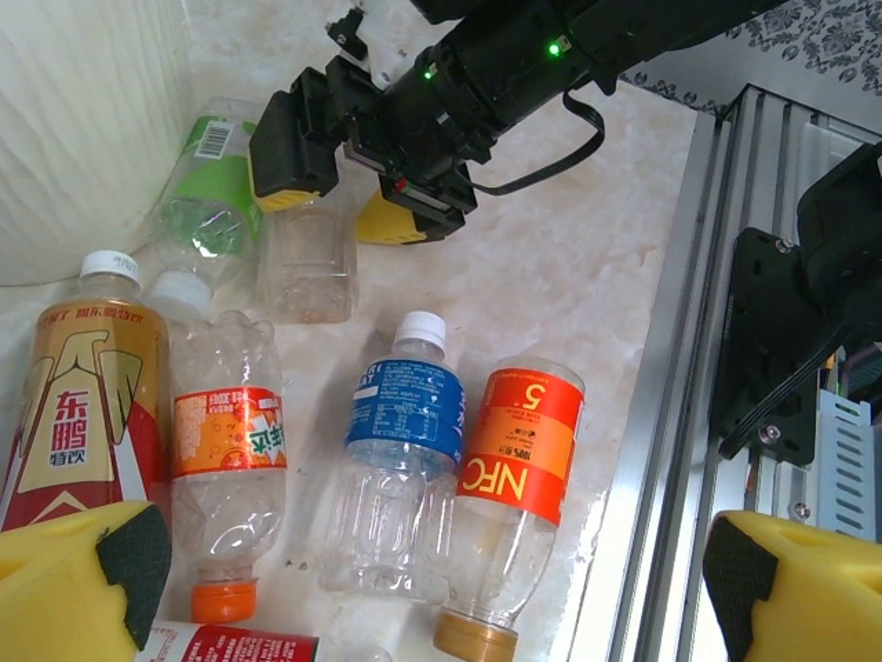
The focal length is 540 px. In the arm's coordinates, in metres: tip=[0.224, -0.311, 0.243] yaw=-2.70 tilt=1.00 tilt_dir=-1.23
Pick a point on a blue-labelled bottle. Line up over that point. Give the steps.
Blue-labelled bottle: at (396, 488)
Where the gripper would land: (368, 614)
Offset right in the picture ≈ 0.008 m
Offset up in the picture ≈ 0.054 m
Picture right, in the arm's axes = (cos(yaw), sin(yaw)) = (cos(-2.70), sin(-2.70)) = (-0.904, -0.427)
Picture up, in the arm's axes = (-sin(yaw), cos(yaw)) = (0.427, -0.904)
Move = offset right * picture right + offset up * picture up = 0.008 * (-0.904, -0.427) + 0.054 * (0.427, -0.904) = (0.016, -0.052) m
Target = tip + move = (0.224, -0.311) + (0.016, -0.052) = (0.240, -0.363) m
Distance to move = sqrt(0.016^2 + (-0.052)^2) = 0.054 m
Lined up before the move (within 0.02 m)? 0.054 >= 0.02, so no
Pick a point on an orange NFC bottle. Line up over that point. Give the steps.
Orange NFC bottle: at (518, 454)
Where the gripper would land: (368, 614)
Offset right in the picture ≈ 0.070 m
Offset up in the picture ≈ 0.072 m
Picture right, in the arm's axes = (cos(yaw), sin(yaw)) = (cos(-2.70), sin(-2.70)) = (-0.904, -0.427)
Picture up, in the arm's axes = (-sin(yaw), cos(yaw)) = (0.427, -0.904)
Move = offset right * picture right + offset up * picture up = 0.070 * (-0.904, -0.427) + 0.072 * (0.427, -0.904) = (-0.033, -0.095) m
Target = tip + move = (0.224, -0.311) + (-0.033, -0.095) = (0.191, -0.406) m
Distance to move = sqrt((-0.033)^2 + (-0.095)^2) = 0.101 m
Lined up before the move (within 0.02 m)? 0.101 >= 0.02, so no
